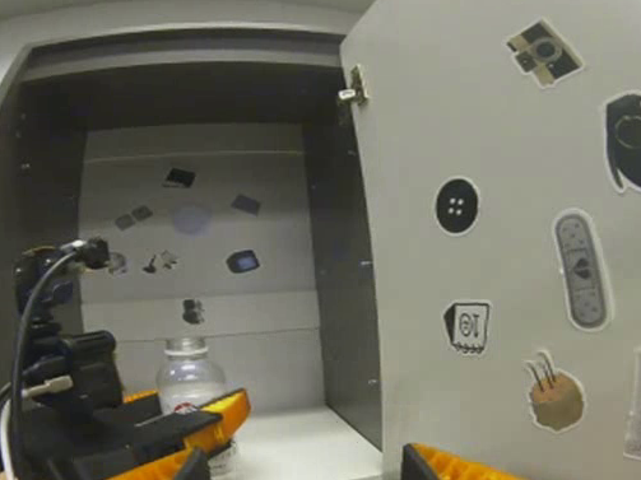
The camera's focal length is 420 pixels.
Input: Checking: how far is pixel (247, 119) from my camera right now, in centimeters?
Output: approximately 67.4 cm
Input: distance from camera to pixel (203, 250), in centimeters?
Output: approximately 65.3 cm
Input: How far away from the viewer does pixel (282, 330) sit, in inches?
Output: approximately 26.5 in
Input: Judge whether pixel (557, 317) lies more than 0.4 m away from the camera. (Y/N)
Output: N
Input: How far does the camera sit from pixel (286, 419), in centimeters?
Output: approximately 58.4 cm
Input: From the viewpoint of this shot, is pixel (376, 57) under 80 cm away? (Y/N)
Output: Y
